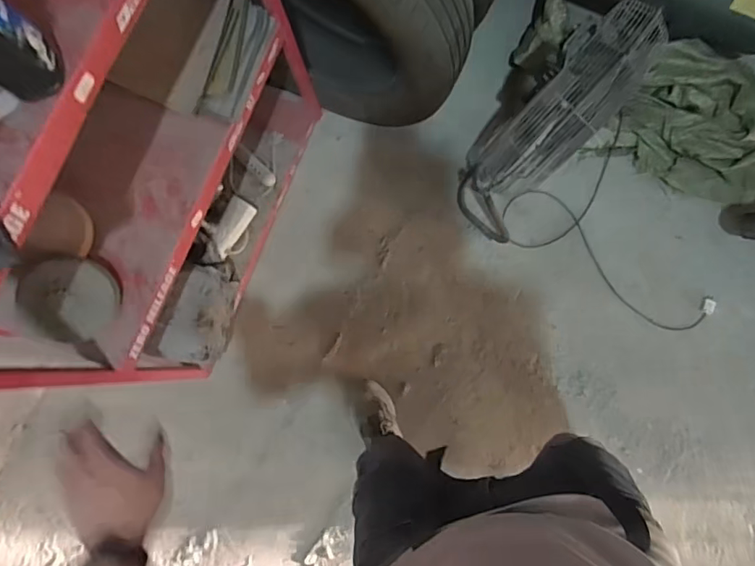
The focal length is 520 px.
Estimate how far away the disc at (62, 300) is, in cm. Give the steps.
Opposite edges: (15, 299), (121, 299)
Real size ≈ 18.0 cm
Size in pixels = 121 − 15 = 106 px
Depth = focal length × real size ÷ size in pixels = 520 × 18.0 ÷ 106 = 88.3 cm
